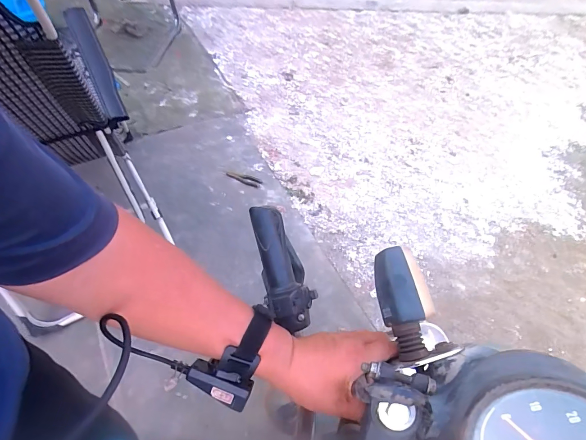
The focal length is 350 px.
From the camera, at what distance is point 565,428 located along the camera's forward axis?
0.584 ft

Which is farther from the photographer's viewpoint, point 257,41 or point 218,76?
point 257,41

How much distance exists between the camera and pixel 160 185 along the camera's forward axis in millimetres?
1552

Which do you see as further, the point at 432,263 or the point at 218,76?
the point at 218,76

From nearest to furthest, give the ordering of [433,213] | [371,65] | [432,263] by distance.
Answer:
[432,263]
[433,213]
[371,65]

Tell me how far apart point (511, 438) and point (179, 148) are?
1.691m

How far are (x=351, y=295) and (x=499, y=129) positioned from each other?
3.722 feet

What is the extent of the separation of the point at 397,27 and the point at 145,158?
5.402ft

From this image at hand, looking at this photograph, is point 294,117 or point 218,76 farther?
point 218,76

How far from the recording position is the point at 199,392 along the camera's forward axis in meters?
1.022

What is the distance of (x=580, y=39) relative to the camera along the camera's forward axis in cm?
192.8

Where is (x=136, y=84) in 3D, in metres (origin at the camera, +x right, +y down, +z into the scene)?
(-0.879, -0.752, 2.071)

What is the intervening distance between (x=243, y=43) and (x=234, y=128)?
2.937 feet

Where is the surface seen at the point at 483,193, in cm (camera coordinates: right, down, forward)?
(80.3, -10.8, 144.8)

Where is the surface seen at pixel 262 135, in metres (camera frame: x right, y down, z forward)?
(-0.145, -0.404, 1.736)

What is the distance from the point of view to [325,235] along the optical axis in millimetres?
1375

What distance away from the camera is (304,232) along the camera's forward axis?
1391 mm

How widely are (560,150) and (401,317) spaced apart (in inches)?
67.89

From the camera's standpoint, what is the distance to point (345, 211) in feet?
4.710

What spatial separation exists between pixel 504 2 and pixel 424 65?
0.769 m

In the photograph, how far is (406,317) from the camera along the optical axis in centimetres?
34.6

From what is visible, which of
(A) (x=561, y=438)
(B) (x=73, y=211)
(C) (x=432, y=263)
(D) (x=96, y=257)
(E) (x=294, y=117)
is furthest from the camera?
(E) (x=294, y=117)

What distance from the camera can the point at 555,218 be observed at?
1.341 m
